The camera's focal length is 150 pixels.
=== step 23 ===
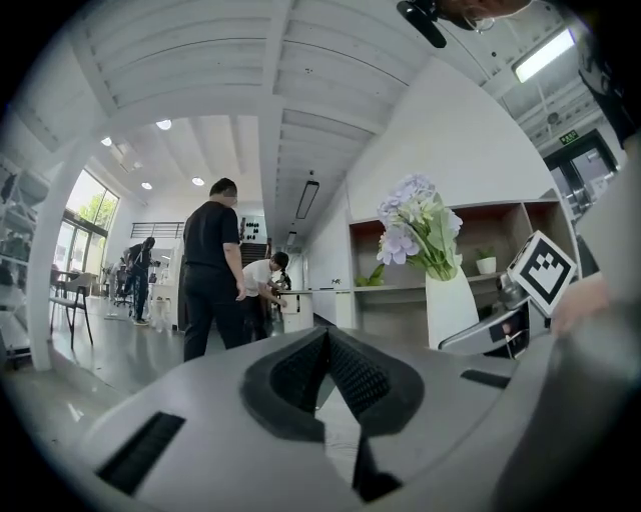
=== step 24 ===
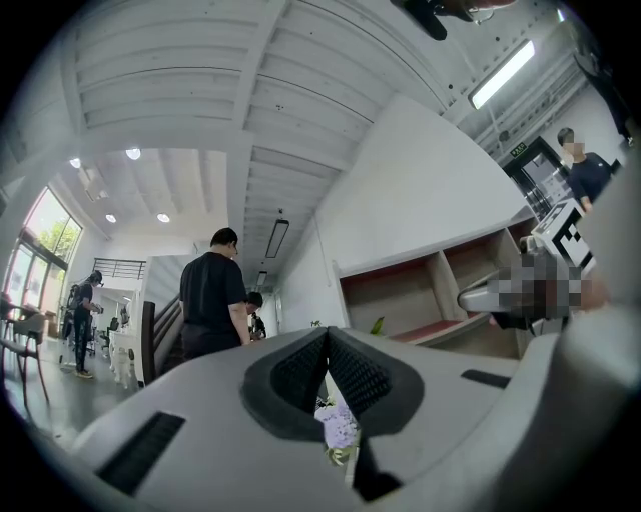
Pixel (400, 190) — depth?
925 mm
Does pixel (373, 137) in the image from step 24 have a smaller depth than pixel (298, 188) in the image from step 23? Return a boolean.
true
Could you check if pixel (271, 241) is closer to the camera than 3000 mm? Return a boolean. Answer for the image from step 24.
true
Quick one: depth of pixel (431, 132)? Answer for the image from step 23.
717 mm
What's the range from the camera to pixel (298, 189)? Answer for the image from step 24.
1786 mm
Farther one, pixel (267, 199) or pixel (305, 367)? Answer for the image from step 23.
pixel (267, 199)
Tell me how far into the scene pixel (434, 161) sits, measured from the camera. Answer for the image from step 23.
737 mm
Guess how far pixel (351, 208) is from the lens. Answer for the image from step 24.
1429 mm
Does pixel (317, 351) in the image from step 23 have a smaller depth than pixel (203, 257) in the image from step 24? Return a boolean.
true
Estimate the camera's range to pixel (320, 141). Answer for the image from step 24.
1235 mm
